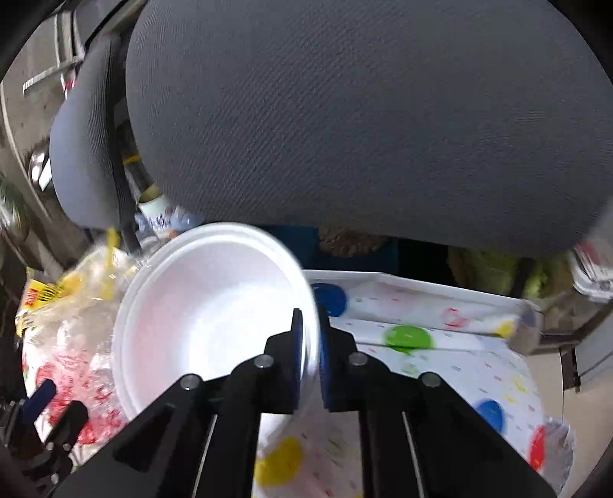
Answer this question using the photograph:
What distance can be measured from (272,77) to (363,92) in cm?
5.0

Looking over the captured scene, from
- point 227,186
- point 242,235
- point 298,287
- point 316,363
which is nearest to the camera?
point 316,363

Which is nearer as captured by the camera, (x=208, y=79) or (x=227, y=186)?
(x=208, y=79)

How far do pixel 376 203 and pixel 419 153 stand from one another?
0.04 metres

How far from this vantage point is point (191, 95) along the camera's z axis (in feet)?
0.38

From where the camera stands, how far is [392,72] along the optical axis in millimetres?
80

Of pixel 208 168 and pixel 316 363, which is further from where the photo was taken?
pixel 208 168

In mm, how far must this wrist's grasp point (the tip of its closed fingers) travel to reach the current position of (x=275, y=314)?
32

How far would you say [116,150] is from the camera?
162 millimetres

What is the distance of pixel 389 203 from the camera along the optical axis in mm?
130

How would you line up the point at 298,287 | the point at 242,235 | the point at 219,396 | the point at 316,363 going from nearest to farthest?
the point at 219,396 → the point at 316,363 → the point at 298,287 → the point at 242,235

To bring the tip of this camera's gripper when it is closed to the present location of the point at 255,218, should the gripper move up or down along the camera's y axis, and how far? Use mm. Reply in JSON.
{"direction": "up", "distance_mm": 67}

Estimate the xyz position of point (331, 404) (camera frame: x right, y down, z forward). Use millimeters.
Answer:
(8, 47, 66)

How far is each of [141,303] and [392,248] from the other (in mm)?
601

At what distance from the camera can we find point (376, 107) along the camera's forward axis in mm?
95

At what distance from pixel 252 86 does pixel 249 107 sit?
0.045ft

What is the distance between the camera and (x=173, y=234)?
0.61m

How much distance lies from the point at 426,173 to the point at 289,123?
7.8 centimetres

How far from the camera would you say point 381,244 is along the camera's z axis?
63.7 centimetres

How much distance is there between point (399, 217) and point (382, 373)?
0.315 ft

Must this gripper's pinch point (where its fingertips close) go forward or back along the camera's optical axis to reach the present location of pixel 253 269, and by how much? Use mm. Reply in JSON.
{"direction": "forward", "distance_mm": 25}

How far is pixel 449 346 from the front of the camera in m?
0.16

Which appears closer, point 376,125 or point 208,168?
point 376,125

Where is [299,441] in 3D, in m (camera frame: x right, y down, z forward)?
(-0.004, 0.126, 0.127)

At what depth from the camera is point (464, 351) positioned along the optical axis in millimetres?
151

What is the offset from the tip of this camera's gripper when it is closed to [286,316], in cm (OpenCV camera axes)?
(-1.4, 0.1, 2.0)

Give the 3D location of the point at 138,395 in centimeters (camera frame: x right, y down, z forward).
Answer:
(-11.7, 9.6, 11.4)
